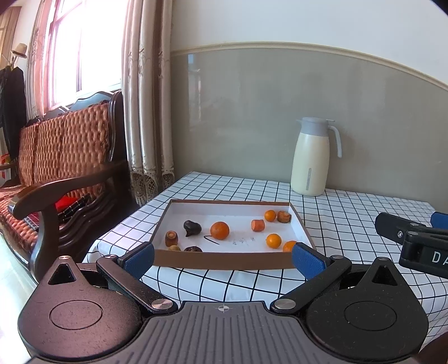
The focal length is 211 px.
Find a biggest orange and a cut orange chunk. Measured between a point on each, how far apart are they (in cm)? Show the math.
Biggest orange: pixel (219, 230), depth ≈ 46.3 cm
Cut orange chunk: pixel (257, 225), depth ≈ 49.9 cm
Offset in the image plane ≈ 9.1 cm
Depth offset = 49.9 − 46.3 = 3.6 cm
Distance = √(offset in the image plane² + depth offset²) = √(9.1² + 3.6²) = 9.8 cm
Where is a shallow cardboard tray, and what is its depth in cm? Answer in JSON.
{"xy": [224, 258], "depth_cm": 37.3}
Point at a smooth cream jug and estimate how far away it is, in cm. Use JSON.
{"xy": [310, 157], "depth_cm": 65.2}
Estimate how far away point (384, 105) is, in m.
0.59
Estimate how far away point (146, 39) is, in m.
0.63
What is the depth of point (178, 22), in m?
0.70
